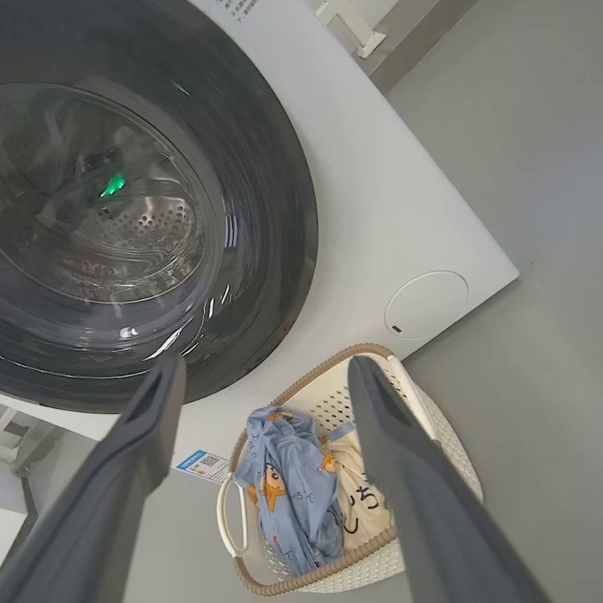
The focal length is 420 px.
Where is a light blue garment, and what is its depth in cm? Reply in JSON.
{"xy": [300, 516], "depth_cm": 47.0}
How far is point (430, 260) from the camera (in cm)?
47.0
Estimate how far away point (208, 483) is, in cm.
79.8
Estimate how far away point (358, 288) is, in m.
0.483
